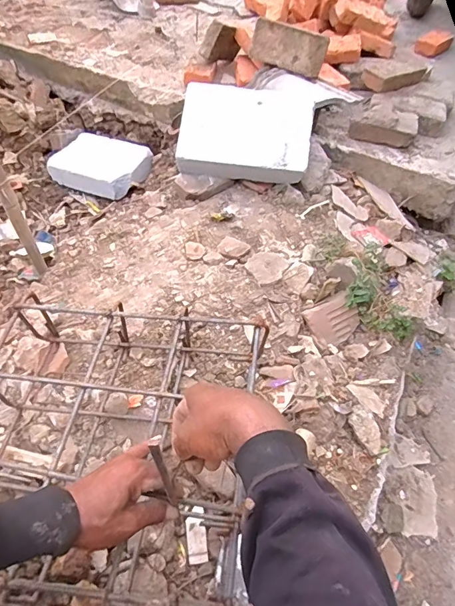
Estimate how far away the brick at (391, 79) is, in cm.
124.5
